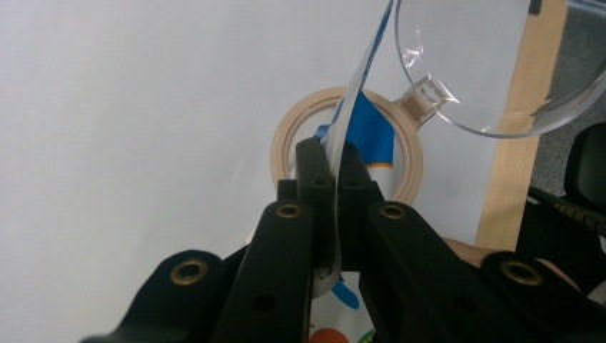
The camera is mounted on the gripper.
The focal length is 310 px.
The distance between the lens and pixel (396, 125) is 0.164 m.
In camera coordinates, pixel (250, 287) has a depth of 0.054 m.
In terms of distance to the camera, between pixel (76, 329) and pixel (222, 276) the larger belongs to pixel (76, 329).
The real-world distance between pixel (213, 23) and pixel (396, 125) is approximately 0.201 m.
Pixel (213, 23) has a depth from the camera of 0.274 m.
